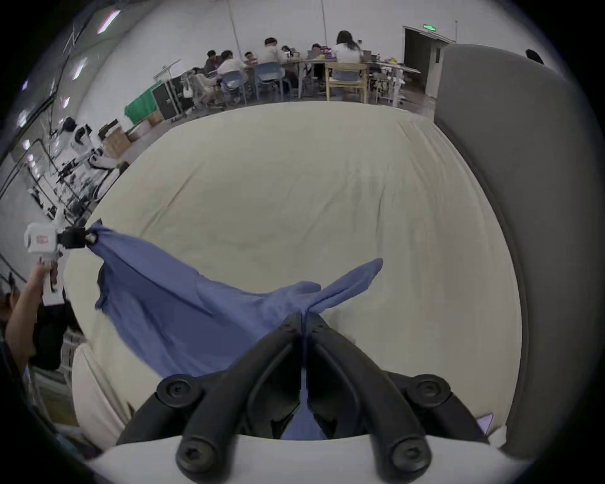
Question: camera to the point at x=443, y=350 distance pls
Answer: About 19.5cm.

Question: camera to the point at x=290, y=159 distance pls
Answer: About 47.9cm.

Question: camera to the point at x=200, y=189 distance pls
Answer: About 45.8cm.

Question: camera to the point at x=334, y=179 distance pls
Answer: About 41.4cm.

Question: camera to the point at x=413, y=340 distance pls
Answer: About 21.6cm.

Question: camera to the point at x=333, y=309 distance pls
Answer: About 26.0cm.

